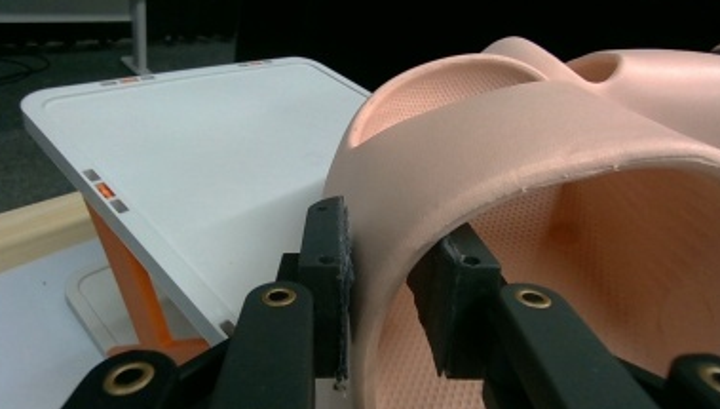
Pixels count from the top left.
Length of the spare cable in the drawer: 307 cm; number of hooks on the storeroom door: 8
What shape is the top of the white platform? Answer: It is a flat, four-sided panel with rounded corners.
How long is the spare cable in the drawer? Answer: The spare cable in the drawer is 307 cm long.
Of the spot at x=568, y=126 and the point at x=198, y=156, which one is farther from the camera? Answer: The point at x=198, y=156 sits farther back.
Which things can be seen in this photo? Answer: A pink slide or clog, a white tray-like platform, black gripper fingers, a wooden strip
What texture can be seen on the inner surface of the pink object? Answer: Small raised bumps or dimples
